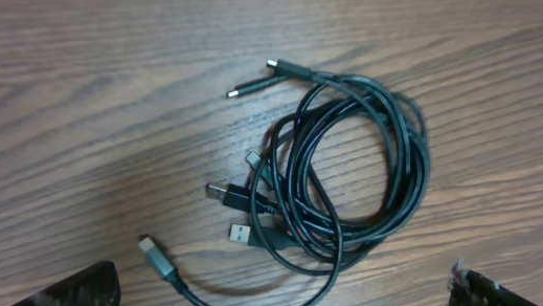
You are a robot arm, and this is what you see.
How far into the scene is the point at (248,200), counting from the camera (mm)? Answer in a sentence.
The camera is 232 mm from the point at (248,200).
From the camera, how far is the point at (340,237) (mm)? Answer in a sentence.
Its depth is about 231 mm.
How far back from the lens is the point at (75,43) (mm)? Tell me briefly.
Roughly 226 mm from the viewpoint.
